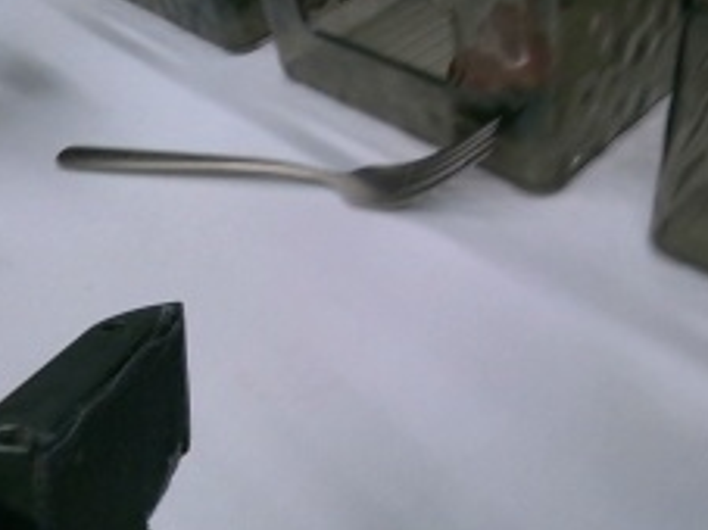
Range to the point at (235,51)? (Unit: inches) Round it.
13 in
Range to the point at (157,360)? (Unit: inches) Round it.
3 in
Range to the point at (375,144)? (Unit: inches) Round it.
10 in
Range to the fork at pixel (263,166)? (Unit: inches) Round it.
10 in
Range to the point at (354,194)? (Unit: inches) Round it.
10 in
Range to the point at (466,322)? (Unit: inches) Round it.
8 in
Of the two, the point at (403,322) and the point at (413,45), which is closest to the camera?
the point at (403,322)
